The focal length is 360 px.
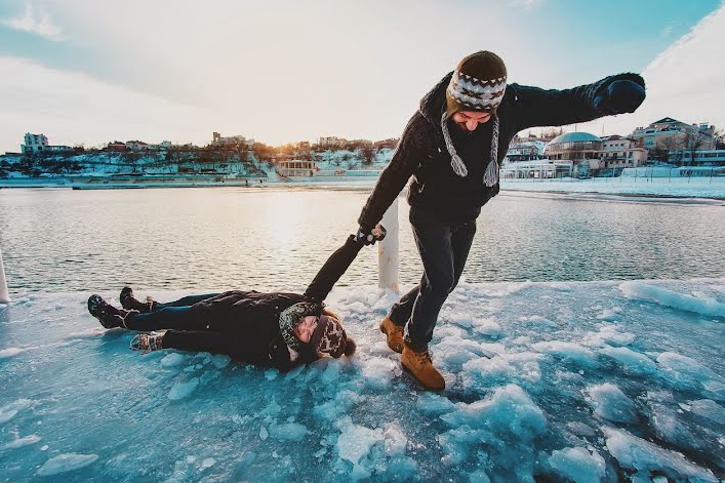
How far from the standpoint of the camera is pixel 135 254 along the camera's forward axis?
24.1 ft

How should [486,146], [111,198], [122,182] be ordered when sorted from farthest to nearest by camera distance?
1. [122,182]
2. [111,198]
3. [486,146]

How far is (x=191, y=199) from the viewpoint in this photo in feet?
84.6

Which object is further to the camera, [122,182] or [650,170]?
[122,182]

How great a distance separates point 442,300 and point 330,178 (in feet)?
234

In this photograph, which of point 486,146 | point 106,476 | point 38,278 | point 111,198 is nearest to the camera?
point 106,476

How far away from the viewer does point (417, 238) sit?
7.03 ft

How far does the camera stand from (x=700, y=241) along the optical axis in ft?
25.6

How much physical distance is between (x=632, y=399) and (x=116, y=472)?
2.48m

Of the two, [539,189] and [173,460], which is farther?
[539,189]

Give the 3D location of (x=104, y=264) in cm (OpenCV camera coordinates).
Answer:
(-463, 39, 658)

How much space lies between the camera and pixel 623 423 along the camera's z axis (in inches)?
69.3

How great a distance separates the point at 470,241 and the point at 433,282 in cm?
41

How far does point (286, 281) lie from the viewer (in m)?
5.20

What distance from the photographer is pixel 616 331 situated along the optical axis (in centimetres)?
270

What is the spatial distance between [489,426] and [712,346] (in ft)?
6.42

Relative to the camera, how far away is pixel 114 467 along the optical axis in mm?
1551

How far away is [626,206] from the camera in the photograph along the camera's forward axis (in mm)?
15821

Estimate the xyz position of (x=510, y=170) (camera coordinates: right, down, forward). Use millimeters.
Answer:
(22189, -10697, 52898)

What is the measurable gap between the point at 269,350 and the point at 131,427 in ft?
2.43

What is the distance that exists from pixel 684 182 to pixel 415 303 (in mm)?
40605

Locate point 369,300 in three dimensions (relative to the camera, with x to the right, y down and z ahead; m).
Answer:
(0.07, 0.55, 3.41)

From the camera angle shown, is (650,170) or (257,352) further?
(650,170)
